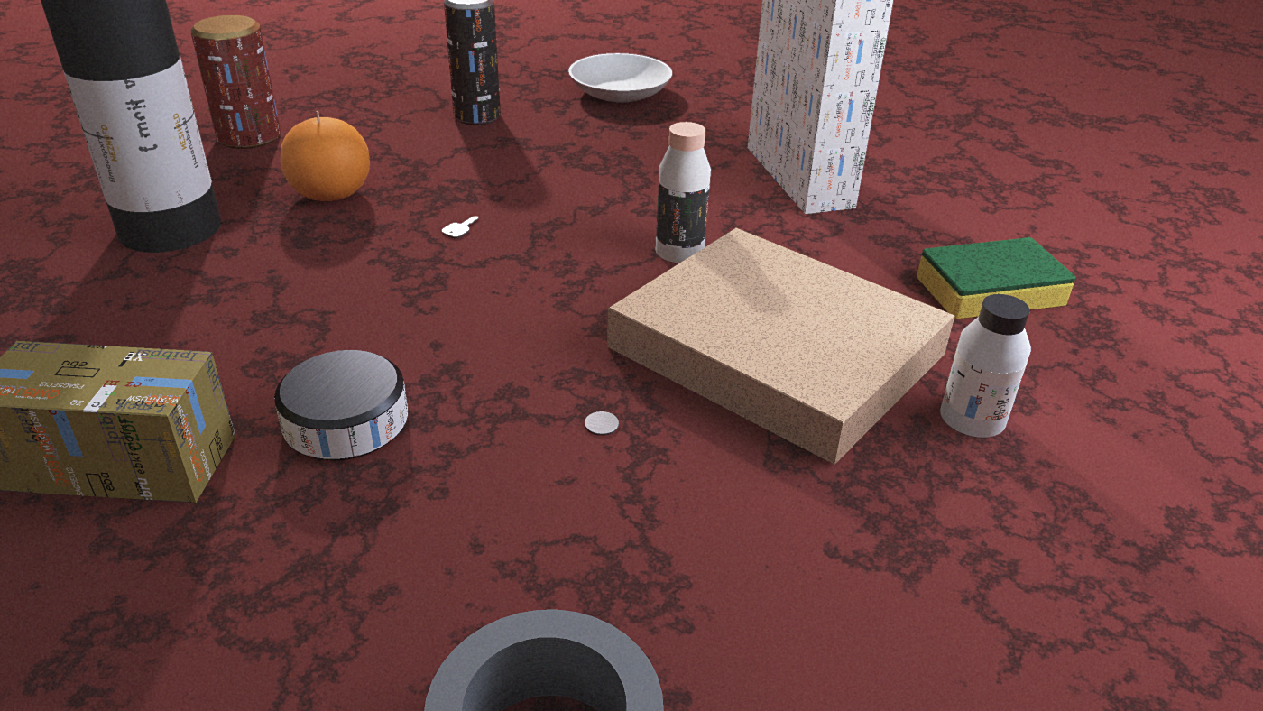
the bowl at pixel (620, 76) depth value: 122 cm.
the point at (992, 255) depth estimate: 83 cm.
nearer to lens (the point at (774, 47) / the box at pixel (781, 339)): The box at pixel (781, 339).
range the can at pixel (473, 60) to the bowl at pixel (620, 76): 23 cm.
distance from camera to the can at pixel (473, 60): 105 cm.
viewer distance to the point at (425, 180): 99 cm.
